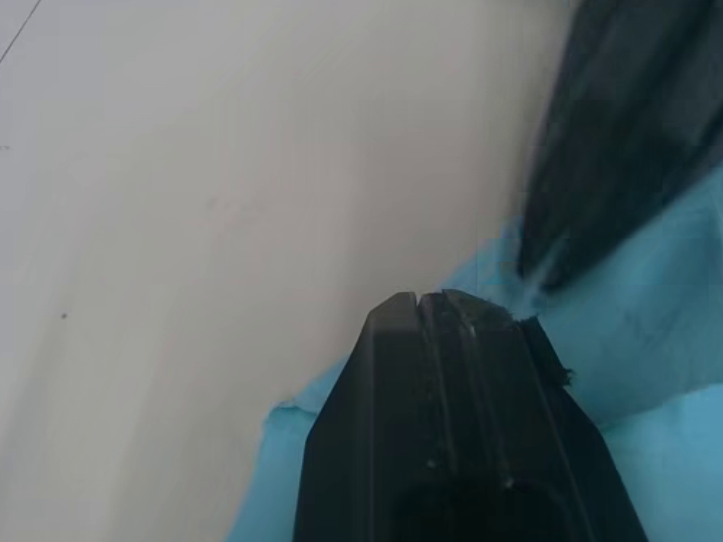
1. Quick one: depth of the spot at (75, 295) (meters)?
0.122
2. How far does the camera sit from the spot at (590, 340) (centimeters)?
8.5
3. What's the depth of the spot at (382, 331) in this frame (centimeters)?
7.1
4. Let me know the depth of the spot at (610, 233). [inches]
3.0
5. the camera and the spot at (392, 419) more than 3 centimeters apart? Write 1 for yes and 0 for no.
1
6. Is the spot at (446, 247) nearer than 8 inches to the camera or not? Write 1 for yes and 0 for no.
1
